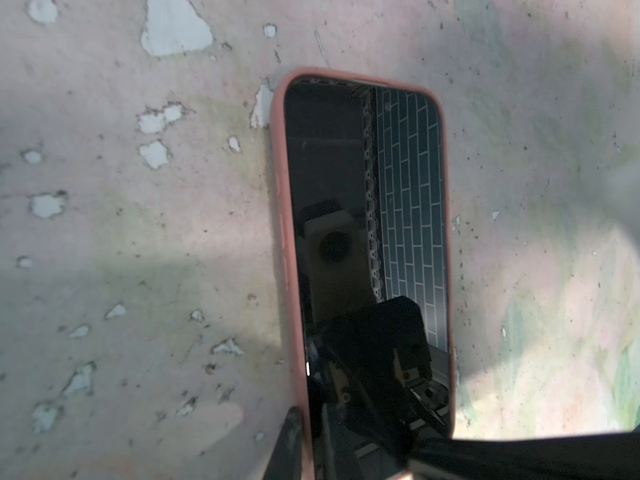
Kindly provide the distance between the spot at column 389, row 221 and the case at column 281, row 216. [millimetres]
48 mm

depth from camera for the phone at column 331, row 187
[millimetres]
107 mm

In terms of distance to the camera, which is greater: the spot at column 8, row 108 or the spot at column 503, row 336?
the spot at column 503, row 336

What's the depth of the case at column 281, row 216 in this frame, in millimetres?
97 mm

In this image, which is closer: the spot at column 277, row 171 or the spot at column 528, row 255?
the spot at column 277, row 171

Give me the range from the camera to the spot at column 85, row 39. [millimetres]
76 mm

